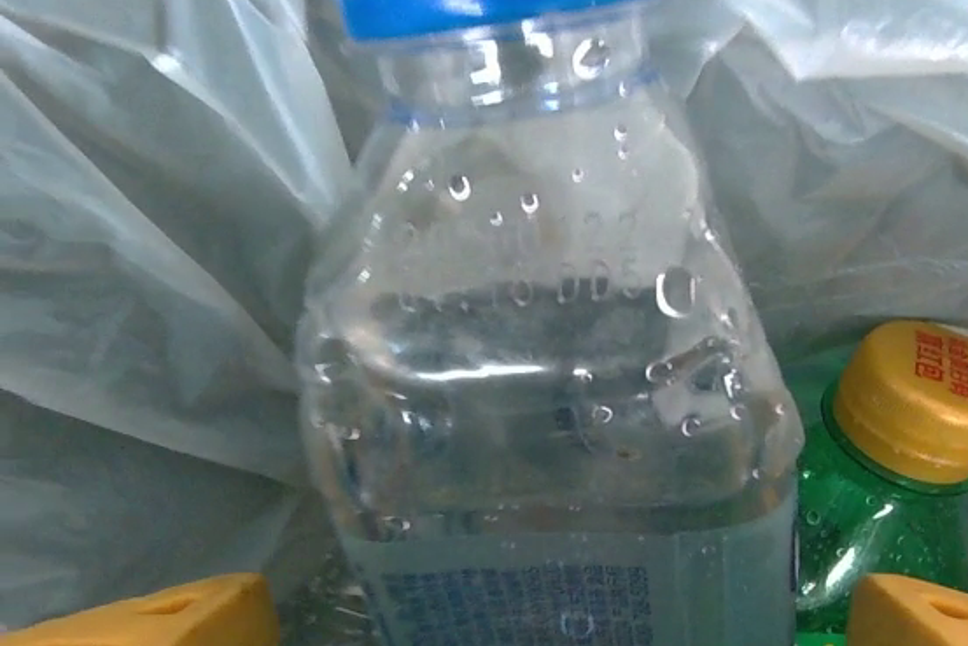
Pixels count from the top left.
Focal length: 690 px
Operator question: is the green bottle near (884, 538) to the gripper's left in this view? (Y/N) N.
Estimate how much forward motion is left before the fingertips come level with the green bottle near (884, 538). Report lengths in centimeters. No need to be exact. 4 centimeters.
